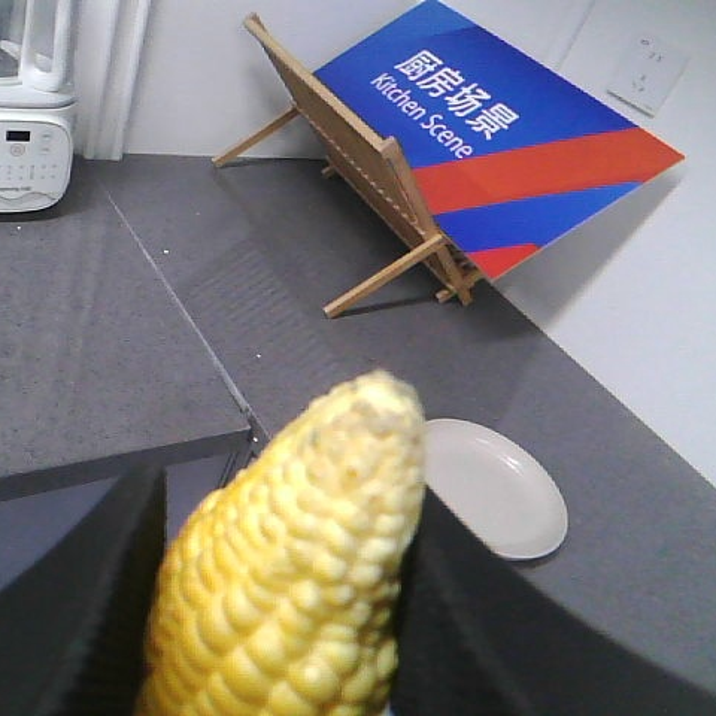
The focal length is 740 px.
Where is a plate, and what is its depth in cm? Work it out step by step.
Pixel: (497, 485)
Edge pixels: (428, 420), (557, 550)
Size in the image = √((557 - 428)² + (550 - 420)²) = 183 px
Real size ≈ 19.9 cm
Distance = focal length × real size / size in the image = 740 × 19.9 / 183 = 80.5 cm
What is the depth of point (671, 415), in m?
1.070
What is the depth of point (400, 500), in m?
0.095
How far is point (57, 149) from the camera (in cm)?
97.5
